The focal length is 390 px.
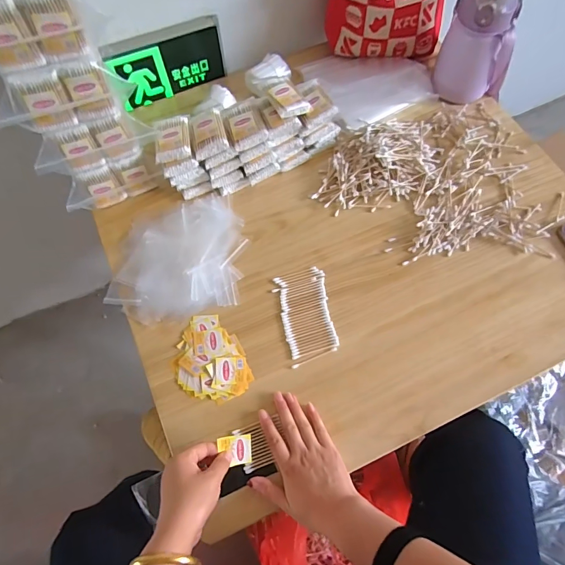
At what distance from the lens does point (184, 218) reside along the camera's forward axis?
0.67 metres

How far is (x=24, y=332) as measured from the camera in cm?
111.5

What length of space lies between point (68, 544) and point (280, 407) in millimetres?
341

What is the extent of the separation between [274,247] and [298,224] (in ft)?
0.19

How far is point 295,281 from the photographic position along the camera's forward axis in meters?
0.62

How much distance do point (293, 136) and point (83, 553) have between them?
70.6cm

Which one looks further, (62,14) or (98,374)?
(98,374)

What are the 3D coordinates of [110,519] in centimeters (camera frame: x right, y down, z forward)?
(-25.3, 35.2, 55.2)

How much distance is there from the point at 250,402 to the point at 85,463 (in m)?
0.76

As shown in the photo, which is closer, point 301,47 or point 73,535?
point 73,535

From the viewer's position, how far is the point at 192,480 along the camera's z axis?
0.41m

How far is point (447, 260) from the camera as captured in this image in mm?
627

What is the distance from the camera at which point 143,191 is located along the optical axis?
72.2cm

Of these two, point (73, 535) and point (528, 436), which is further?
point (528, 436)

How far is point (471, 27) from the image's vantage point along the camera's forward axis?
68.2 centimetres

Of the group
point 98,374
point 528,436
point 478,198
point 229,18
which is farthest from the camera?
point 98,374

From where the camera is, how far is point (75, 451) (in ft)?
3.39

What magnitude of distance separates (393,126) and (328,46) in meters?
0.26

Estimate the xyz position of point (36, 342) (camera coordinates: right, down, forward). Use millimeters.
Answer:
(-688, 177, 1108)

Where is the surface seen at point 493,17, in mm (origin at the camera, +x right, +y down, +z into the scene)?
(337, -415, 660)

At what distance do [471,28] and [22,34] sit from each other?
65.6 centimetres

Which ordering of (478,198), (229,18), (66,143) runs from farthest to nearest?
(229,18), (478,198), (66,143)

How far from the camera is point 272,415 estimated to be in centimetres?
51.9
